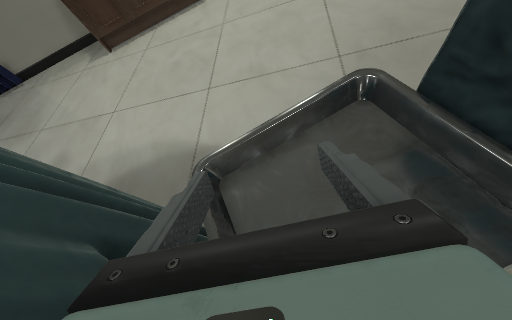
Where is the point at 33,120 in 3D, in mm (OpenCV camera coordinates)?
(-2054, -365, 2014)

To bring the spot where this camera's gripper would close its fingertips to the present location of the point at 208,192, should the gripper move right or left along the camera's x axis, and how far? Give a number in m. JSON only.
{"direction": "left", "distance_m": 0.045}

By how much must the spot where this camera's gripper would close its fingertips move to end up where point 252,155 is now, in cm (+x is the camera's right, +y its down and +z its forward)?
(-1.3, -1.7, 24.4)

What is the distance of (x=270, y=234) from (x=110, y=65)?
2667 millimetres

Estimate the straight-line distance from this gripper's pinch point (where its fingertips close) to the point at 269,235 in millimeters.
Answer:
116

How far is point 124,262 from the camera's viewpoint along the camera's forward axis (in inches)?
3.06

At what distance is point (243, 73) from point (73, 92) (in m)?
1.781

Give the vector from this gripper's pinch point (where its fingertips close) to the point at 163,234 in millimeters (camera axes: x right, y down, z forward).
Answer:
(-53, 29, -76)

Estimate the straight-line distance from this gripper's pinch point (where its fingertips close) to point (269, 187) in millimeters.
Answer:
212

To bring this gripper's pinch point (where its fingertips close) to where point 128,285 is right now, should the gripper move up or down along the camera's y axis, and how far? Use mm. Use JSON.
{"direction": "down", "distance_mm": 30}

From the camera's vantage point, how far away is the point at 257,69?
4.469 feet

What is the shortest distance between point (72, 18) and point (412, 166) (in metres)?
3.475

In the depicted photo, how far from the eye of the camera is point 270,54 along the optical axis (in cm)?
140.1

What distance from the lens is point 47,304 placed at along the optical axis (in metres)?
0.219

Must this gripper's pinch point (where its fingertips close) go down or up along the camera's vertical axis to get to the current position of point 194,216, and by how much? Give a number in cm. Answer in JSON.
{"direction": "down", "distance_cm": 2.9}

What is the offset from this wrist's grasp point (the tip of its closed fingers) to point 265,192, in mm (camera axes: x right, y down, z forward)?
(11, 50, 205)

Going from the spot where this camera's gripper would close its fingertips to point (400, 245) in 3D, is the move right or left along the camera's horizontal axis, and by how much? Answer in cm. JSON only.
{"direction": "right", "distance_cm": 3.0}

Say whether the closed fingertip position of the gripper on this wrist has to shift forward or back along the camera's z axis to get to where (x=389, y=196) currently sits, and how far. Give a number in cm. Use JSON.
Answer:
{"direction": "back", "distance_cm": 9.6}

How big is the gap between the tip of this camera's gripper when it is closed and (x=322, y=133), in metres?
0.268

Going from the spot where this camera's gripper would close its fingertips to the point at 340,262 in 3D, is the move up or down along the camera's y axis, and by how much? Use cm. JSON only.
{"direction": "down", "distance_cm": 1.7}
